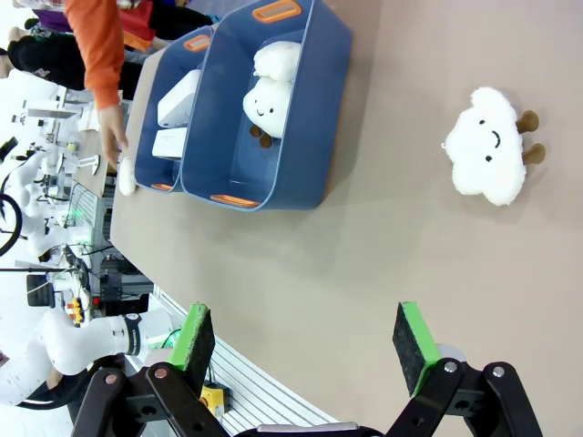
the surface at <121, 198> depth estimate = 88.6 cm
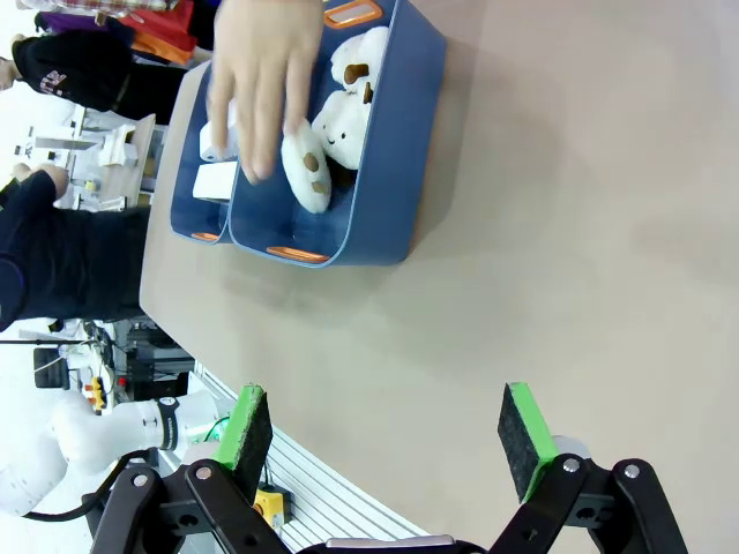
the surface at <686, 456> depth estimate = 22.1 cm
